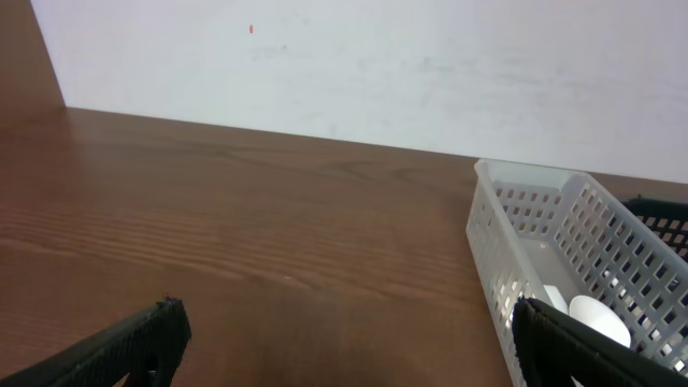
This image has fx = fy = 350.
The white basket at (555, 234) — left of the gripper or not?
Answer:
no
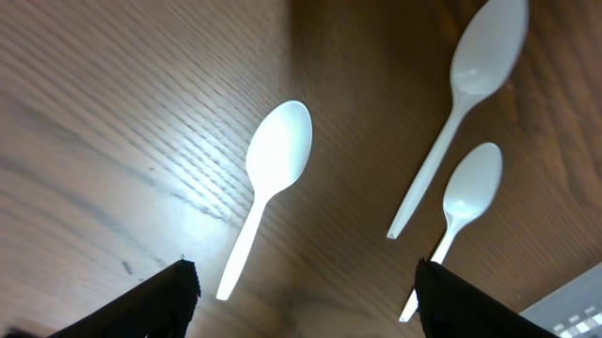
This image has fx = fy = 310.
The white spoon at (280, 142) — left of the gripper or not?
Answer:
yes
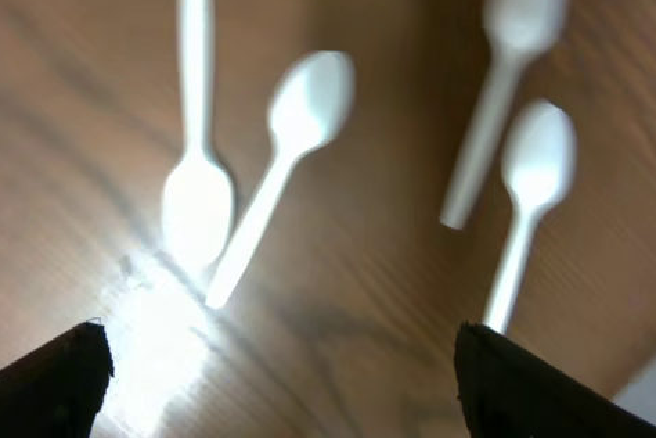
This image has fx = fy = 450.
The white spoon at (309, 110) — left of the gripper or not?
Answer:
no
